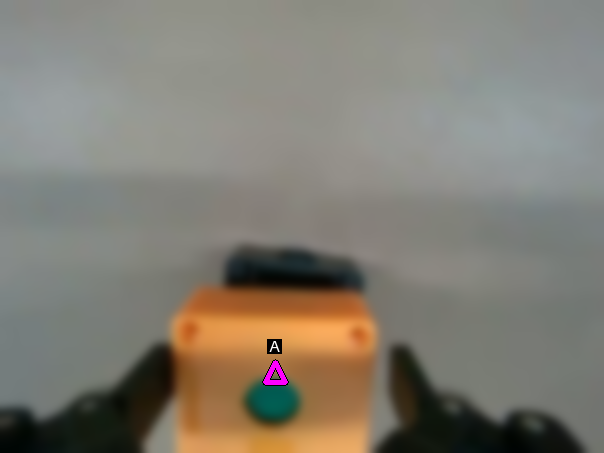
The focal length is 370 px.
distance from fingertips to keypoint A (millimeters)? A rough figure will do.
Around 22 mm
